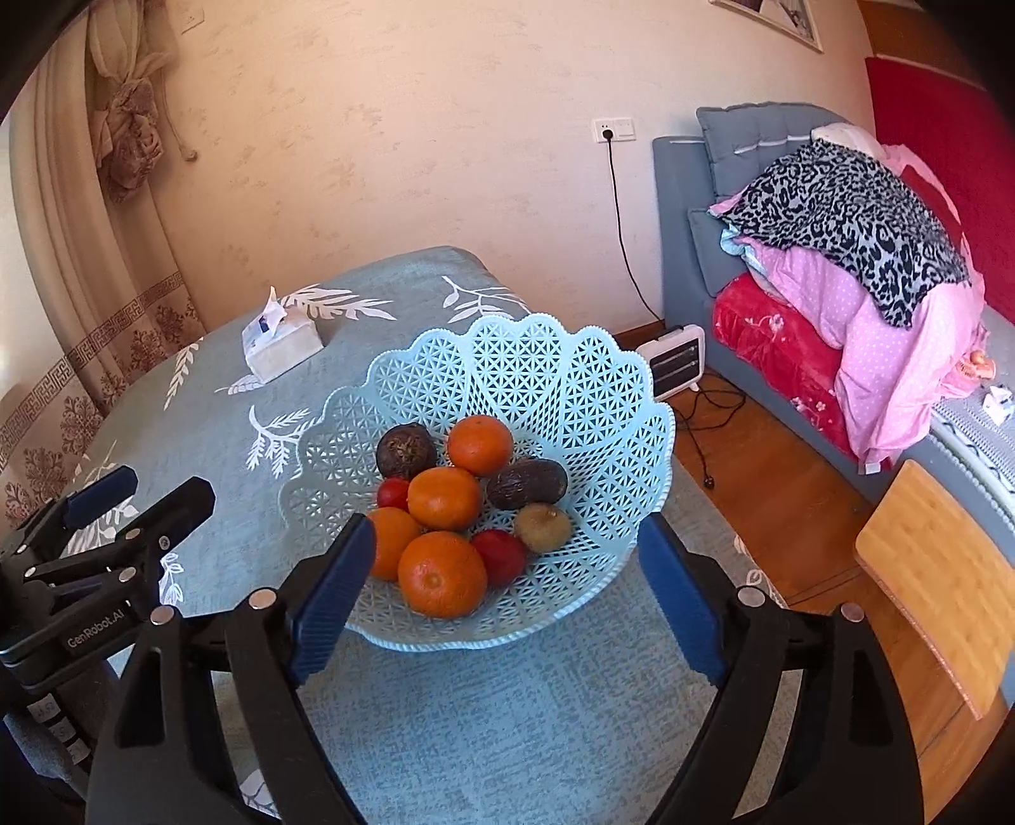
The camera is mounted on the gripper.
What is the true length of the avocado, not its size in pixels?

4.2 centimeters

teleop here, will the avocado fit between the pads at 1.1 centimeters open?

No

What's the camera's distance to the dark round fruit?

23.9 centimeters

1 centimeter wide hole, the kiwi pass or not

No

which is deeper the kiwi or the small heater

The small heater

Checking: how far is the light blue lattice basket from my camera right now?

26.1 centimeters

